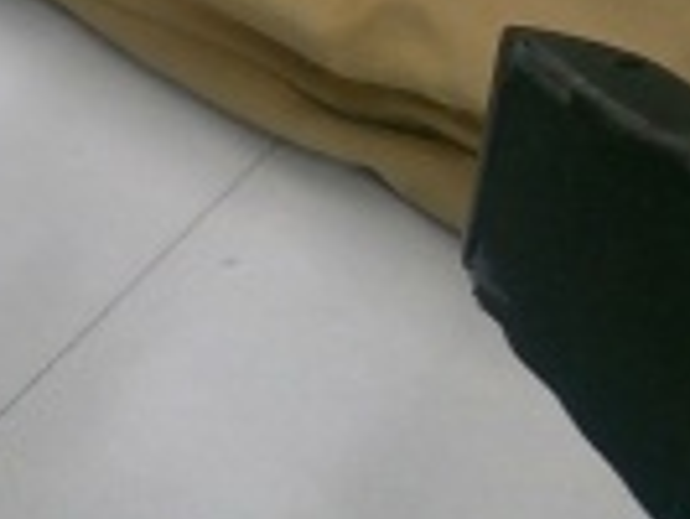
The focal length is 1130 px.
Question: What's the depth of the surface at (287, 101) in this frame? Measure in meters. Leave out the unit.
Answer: 0.192

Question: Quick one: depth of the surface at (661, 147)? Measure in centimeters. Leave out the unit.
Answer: 9.5

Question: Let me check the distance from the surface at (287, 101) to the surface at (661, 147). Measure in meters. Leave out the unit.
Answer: 0.104

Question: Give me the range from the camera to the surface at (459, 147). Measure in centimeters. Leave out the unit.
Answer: 19.9

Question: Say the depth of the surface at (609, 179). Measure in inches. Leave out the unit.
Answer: 3.9

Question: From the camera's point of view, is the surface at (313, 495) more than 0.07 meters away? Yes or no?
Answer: yes

